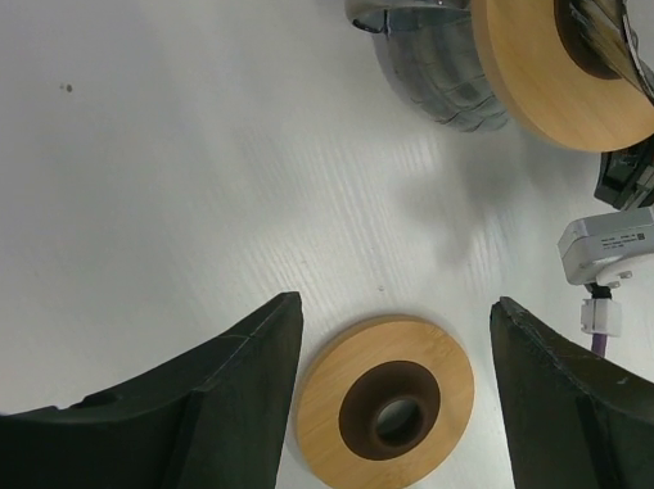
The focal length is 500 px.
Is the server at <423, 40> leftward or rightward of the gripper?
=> Should be right.
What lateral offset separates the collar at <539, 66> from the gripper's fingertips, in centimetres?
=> Maybe 5.5 centimetres right.
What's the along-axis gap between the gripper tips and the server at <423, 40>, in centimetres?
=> 15.2 centimetres or so.
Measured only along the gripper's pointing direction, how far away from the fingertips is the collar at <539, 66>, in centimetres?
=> The collar at <539, 66> is 9.6 centimetres ahead.
